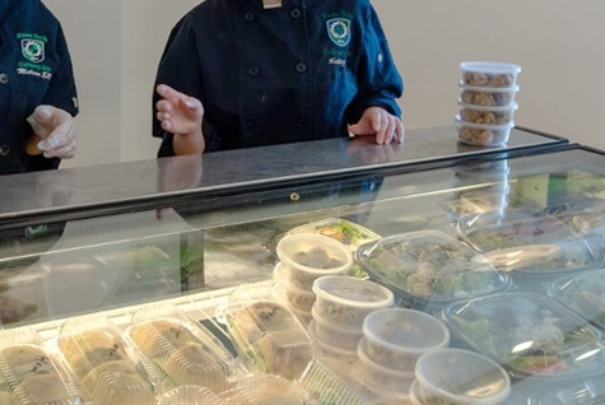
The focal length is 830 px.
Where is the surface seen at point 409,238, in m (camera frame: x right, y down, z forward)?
(0.18, 0.06, 1.42)

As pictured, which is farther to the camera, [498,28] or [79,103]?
[498,28]

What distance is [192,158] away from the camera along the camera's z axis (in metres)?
1.59

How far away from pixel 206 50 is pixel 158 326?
104cm

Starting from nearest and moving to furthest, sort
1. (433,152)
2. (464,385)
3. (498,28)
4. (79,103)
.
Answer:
(464,385) → (433,152) → (79,103) → (498,28)

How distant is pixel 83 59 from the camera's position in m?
2.46

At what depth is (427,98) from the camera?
3520mm

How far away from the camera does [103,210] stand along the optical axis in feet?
4.24

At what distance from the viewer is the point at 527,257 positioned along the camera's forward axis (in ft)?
4.58

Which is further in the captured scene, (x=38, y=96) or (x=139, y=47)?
(x=139, y=47)

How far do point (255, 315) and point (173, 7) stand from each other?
1919 millimetres

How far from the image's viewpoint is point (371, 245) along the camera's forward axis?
54.7 inches

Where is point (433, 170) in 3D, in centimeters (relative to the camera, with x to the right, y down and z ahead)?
(26, -6, 165)

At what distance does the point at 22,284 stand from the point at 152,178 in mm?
368

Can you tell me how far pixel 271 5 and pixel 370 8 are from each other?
0.90ft

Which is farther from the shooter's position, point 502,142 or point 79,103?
point 79,103

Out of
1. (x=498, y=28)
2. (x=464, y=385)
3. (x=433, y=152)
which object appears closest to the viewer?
(x=464, y=385)

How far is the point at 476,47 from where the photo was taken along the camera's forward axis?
140 inches

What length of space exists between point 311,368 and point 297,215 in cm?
34

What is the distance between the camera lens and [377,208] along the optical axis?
148cm

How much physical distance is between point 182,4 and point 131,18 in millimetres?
189

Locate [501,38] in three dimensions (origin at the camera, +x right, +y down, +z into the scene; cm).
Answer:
(85, -70, 361)

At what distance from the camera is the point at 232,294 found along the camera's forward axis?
4.10 ft
